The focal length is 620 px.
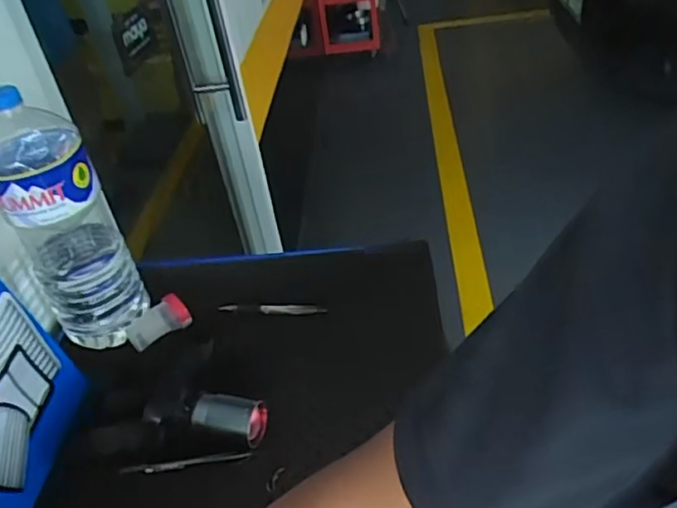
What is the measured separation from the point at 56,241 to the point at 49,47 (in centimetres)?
185.8

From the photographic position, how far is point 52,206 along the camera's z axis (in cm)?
61.6

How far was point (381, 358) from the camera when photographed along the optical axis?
69.6cm

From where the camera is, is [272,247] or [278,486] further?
[272,247]

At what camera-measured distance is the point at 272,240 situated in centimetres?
265.9

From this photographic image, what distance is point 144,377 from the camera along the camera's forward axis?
26.36 inches

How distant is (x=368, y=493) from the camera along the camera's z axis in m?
0.292

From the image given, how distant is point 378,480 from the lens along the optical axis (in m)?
0.291

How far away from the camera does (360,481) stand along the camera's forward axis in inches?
11.56

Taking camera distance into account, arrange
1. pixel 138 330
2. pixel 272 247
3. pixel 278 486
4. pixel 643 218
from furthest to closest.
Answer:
pixel 272 247, pixel 138 330, pixel 278 486, pixel 643 218

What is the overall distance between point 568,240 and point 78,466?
20.42 inches

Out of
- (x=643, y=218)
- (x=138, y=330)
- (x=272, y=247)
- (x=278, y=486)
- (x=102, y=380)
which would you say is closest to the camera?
(x=643, y=218)

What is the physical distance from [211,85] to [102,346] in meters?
1.382

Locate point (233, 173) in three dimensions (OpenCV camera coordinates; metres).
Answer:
(-0.391, -0.299, 2.313)

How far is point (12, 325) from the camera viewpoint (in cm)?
58.7

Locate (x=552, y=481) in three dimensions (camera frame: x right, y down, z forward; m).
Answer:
(0.084, 0.089, 0.243)

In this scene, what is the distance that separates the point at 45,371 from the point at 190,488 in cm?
19.5

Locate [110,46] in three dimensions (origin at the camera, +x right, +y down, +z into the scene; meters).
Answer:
(-0.838, -0.765, 2.283)

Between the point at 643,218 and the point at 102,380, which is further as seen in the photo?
the point at 102,380

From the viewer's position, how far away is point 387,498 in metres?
0.290

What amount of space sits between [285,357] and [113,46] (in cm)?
196.0

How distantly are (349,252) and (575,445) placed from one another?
585 millimetres
